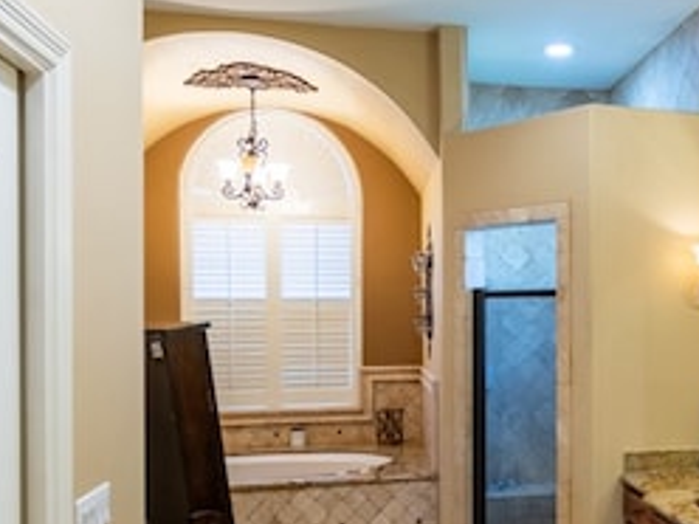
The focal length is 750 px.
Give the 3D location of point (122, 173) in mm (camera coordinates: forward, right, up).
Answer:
(2257, -561, 222)

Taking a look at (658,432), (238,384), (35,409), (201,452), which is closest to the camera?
(35,409)

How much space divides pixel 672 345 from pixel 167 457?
224cm

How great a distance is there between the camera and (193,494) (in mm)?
2643

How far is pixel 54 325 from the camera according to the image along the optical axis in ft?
5.72

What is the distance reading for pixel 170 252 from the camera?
601cm

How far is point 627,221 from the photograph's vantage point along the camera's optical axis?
340cm

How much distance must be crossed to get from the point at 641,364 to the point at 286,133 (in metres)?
3.53

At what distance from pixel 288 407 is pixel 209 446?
3185mm

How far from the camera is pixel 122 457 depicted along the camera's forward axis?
2188 mm

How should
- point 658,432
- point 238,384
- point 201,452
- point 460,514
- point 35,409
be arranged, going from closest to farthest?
point 35,409
point 201,452
point 658,432
point 460,514
point 238,384

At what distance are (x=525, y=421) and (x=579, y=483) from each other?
0.54 m

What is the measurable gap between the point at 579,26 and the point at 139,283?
2972mm

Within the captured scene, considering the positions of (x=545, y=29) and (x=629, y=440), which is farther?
(x=545, y=29)

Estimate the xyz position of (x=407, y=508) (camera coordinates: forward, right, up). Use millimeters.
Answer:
(4345, 357, -1455)

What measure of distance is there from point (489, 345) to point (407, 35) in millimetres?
1849

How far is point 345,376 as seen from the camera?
588 centimetres

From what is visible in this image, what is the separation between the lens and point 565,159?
3.54 metres

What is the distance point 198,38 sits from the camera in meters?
4.48

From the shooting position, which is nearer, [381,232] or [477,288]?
[477,288]

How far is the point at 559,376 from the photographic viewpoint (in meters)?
3.53

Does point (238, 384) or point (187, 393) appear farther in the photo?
point (238, 384)

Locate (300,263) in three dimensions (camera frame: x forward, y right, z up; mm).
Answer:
(5967, -299, -34)
